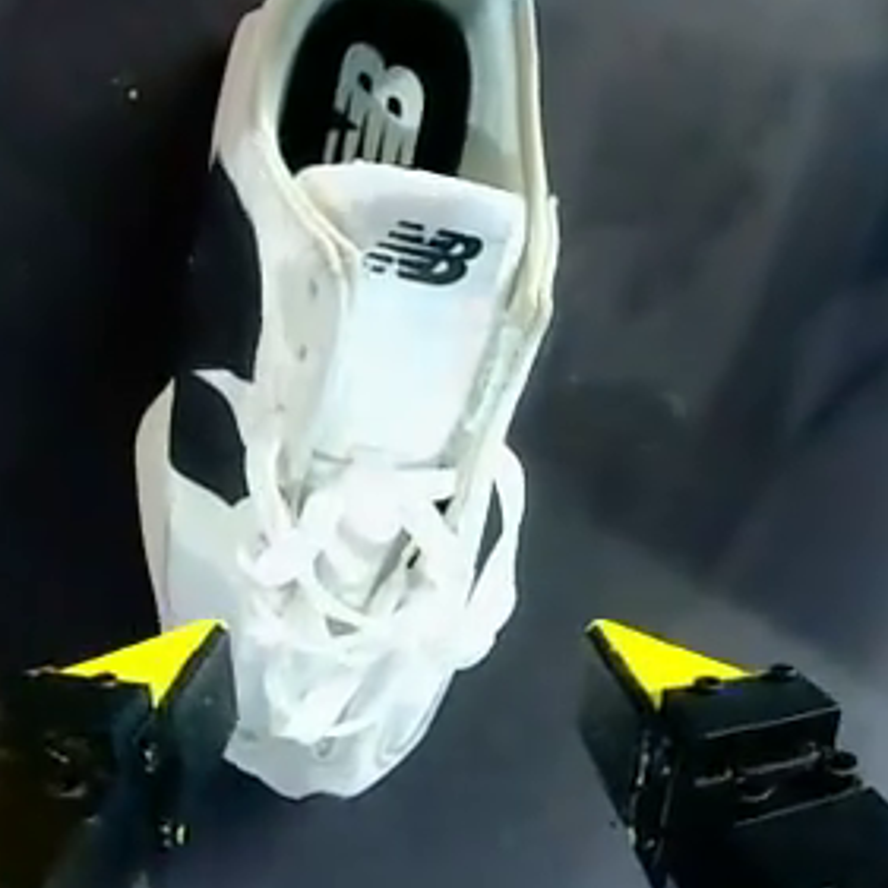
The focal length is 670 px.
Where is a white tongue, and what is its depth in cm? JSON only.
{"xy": [437, 238], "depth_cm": 12.1}
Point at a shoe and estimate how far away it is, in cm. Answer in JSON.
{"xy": [333, 478], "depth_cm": 13.1}
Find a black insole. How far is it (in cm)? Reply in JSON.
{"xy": [380, 80], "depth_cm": 19.7}
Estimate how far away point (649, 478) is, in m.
0.28
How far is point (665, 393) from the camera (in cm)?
27.9
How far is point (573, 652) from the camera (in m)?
0.28
